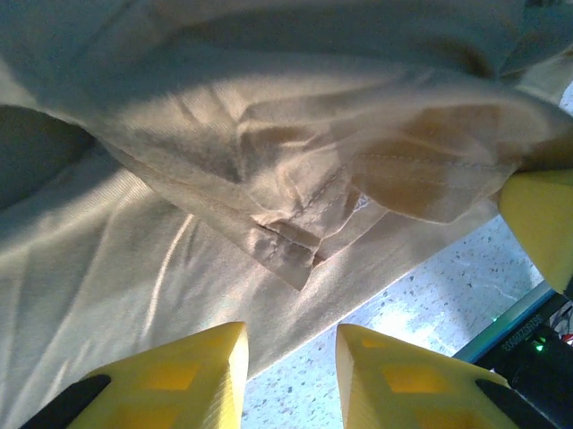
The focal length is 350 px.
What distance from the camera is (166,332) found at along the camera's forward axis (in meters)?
0.118

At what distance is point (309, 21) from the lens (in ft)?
0.325

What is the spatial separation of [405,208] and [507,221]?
3.7cm

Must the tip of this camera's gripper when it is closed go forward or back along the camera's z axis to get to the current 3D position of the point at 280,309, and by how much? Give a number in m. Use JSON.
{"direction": "forward", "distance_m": 0.046}

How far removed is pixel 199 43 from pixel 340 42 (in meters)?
0.045

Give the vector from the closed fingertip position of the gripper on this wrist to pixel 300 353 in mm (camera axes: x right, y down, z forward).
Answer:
(5, 30, 67)

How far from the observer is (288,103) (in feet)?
0.276

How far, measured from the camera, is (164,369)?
7.0cm

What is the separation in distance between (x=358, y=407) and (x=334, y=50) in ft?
0.308

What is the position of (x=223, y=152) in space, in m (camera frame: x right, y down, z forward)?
(-0.015, -0.015, 0.084)

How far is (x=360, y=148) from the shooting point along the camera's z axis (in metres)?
0.114

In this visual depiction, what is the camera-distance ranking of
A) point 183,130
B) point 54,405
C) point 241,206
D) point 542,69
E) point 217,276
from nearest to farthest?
point 54,405, point 183,130, point 241,206, point 217,276, point 542,69

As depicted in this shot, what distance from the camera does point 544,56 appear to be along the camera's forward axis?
133mm

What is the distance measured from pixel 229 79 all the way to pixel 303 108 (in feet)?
0.066

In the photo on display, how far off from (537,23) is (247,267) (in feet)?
0.459

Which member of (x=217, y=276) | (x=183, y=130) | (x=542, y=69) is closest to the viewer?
(x=183, y=130)

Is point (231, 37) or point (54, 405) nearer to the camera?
point (54, 405)

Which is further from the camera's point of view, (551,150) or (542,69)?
(542,69)

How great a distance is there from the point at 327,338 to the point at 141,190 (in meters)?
0.112

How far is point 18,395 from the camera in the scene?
0.102m

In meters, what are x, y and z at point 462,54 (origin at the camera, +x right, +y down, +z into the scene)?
(0.060, -0.054, 0.117)

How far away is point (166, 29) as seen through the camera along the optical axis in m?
0.075

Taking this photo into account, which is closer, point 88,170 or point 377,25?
point 88,170

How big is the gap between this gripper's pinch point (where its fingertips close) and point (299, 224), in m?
0.041

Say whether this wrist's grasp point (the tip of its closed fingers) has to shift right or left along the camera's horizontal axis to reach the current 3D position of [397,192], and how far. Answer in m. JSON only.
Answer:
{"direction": "right", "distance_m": 0.039}

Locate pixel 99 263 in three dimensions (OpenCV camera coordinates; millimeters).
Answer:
(-53, 14, 99)

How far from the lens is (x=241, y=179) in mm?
91
